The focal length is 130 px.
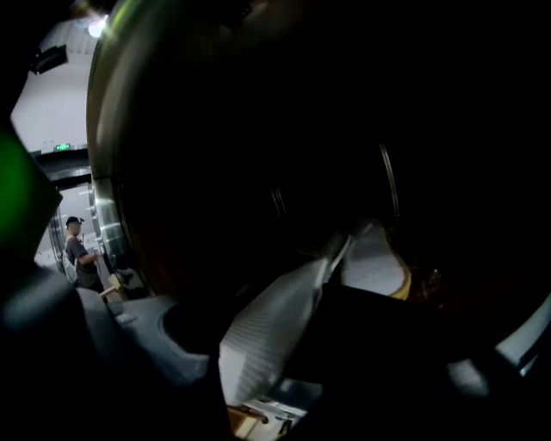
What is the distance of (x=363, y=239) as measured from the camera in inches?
7.86

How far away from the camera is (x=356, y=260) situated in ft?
0.549

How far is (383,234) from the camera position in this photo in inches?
7.31

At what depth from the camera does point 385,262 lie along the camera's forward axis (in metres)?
0.134

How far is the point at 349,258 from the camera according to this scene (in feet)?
0.585

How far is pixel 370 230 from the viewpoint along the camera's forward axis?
212 mm

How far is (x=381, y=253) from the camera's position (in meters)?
0.151
